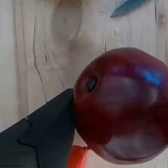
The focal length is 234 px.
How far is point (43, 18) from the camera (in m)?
0.127
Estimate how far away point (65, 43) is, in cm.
12.7
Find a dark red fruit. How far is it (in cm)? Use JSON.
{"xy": [128, 105], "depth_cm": 8.5}
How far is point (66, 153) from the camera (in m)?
0.086
